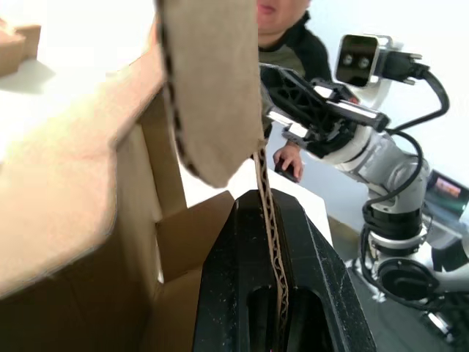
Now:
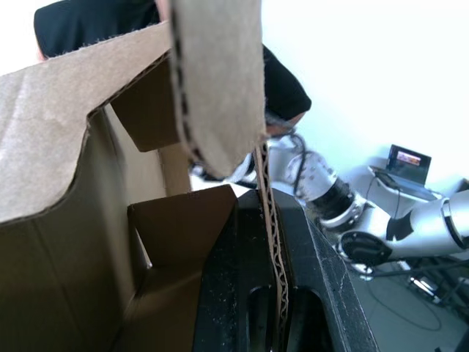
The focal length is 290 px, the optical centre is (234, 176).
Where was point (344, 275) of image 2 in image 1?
on the gripper
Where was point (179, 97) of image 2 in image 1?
on the gripper
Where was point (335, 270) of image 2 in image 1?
on the gripper
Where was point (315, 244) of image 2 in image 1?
on the gripper
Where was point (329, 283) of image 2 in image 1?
on the gripper
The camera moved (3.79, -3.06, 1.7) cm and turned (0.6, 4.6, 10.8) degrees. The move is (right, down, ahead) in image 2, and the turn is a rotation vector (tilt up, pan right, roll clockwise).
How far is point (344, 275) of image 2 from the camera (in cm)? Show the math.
Same point in image 1: it moves with the camera, so can't triangulate
Depth by eye: about 6.3 cm
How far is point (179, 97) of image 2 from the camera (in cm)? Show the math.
Same point in image 1: it moves with the camera, so can't triangulate
Depth by eye: about 4.6 cm
